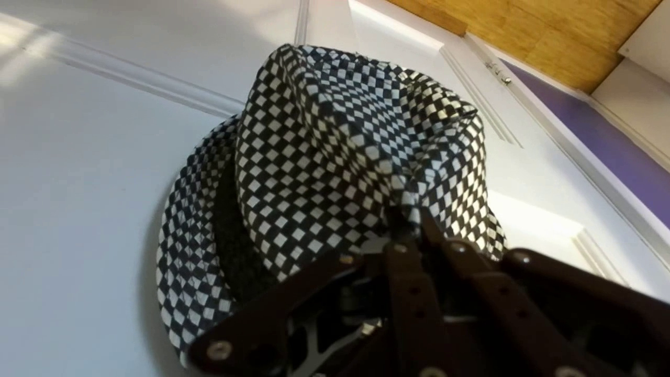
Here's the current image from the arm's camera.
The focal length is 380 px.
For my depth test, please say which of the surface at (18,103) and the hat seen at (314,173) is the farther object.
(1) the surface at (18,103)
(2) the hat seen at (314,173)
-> 1
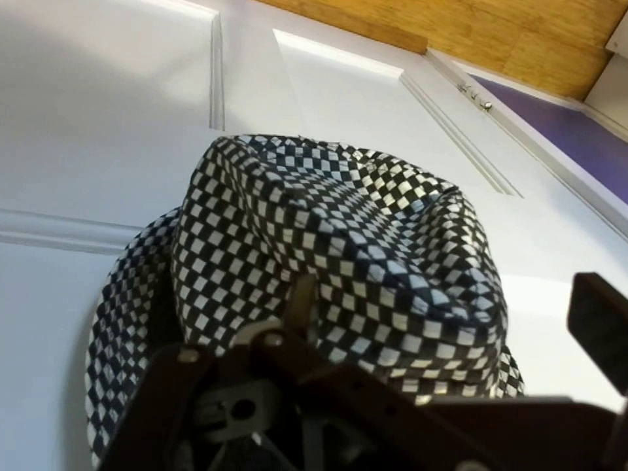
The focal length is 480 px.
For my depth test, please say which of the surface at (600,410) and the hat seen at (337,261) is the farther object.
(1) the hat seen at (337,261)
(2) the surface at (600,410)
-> 1
